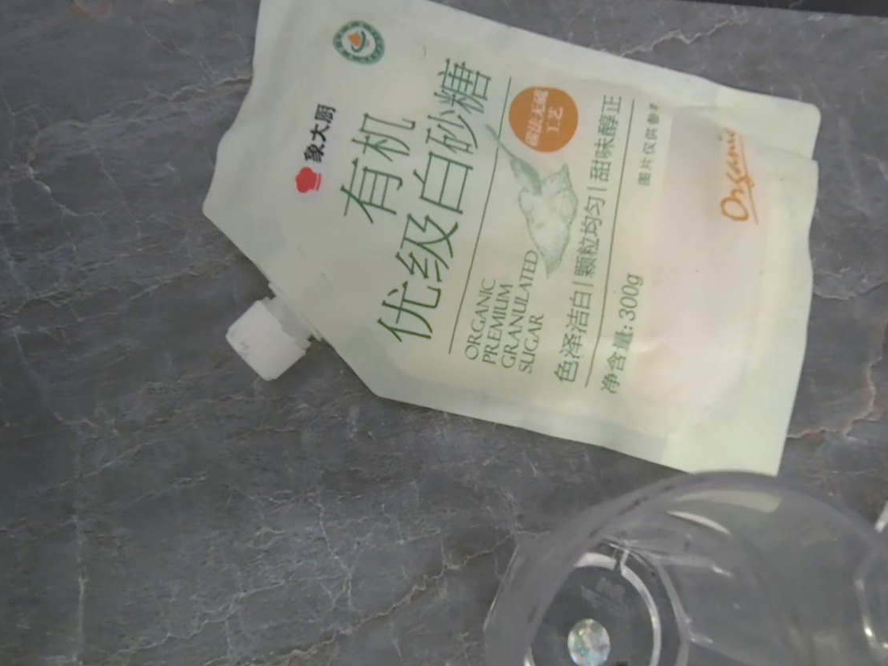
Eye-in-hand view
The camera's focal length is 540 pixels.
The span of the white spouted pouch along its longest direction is 8.1 inches.
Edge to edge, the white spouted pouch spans 5.4 inches.
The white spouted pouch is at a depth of 7.3 inches.
